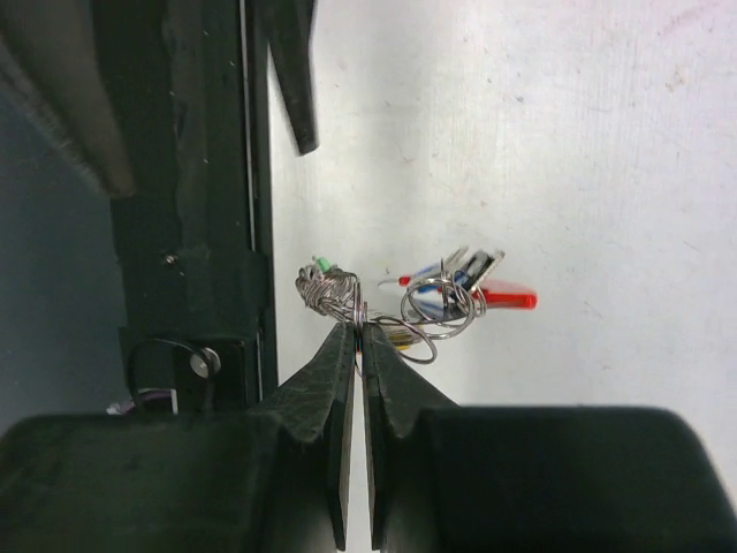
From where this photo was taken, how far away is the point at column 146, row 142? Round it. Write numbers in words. Seventeen inches.
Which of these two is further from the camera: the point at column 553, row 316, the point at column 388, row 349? The point at column 553, row 316.
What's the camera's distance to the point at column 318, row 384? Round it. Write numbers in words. Four inches.
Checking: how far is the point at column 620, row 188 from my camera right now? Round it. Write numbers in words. Sixteen inches.
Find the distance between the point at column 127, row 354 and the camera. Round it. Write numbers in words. Eighteen inches.
